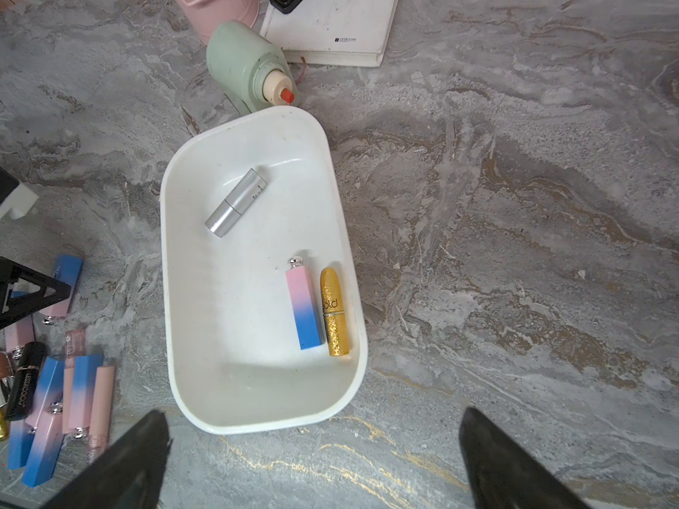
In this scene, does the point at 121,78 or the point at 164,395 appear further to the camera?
the point at 121,78

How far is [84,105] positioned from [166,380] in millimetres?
404

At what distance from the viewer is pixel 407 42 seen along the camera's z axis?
1.092 feet

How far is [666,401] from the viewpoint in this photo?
23.5 centimetres

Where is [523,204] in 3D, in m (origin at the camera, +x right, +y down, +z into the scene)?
(0.161, -0.041, 0.280)

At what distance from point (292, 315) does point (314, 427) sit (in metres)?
0.10

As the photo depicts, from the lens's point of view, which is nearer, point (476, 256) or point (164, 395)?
point (476, 256)

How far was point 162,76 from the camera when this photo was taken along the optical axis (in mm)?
400

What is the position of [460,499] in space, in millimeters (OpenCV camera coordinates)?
(94, 180, 244)

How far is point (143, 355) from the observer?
0.32m

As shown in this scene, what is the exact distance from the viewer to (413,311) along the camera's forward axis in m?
0.28

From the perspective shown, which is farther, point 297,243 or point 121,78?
point 121,78

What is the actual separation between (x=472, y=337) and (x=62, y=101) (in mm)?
633

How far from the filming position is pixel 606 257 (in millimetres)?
260

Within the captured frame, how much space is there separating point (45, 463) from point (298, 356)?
0.30 meters

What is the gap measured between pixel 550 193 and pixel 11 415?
0.58 m

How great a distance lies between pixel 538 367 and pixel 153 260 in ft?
1.31

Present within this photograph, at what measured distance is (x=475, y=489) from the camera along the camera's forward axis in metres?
0.09

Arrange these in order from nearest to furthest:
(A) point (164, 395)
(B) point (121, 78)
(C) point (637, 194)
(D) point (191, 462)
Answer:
(C) point (637, 194) < (D) point (191, 462) < (A) point (164, 395) < (B) point (121, 78)

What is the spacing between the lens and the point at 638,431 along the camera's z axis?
0.23 meters

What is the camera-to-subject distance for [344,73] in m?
0.34

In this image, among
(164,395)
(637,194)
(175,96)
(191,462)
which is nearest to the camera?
(637,194)

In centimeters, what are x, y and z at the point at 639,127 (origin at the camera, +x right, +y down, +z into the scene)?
(25.1, -10.0, 27.5)
